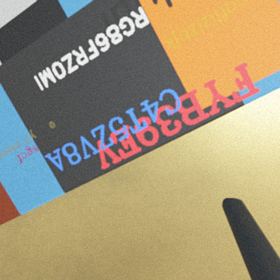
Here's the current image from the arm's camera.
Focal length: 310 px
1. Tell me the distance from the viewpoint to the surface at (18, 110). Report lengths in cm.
10.9 centimetres.
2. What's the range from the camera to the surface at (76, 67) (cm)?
10.1 centimetres.
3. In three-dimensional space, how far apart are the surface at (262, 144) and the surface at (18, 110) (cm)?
10.3 centimetres.
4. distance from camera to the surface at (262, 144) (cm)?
14.0 centimetres.
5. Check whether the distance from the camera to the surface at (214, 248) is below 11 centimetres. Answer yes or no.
No.
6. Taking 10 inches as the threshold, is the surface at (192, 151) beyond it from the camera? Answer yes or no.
No.
